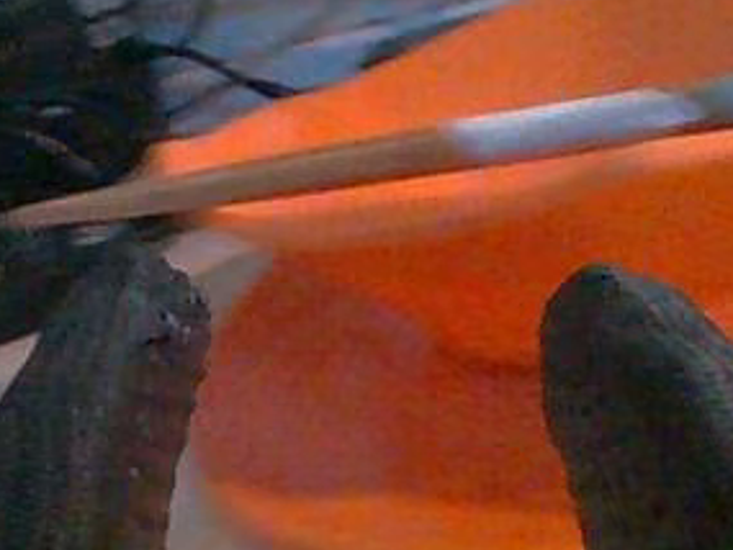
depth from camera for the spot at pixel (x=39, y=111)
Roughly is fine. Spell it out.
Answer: fifty-three centimetres
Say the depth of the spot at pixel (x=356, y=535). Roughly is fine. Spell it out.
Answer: eighteen centimetres
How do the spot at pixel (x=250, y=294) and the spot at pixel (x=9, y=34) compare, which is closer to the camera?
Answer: the spot at pixel (x=250, y=294)
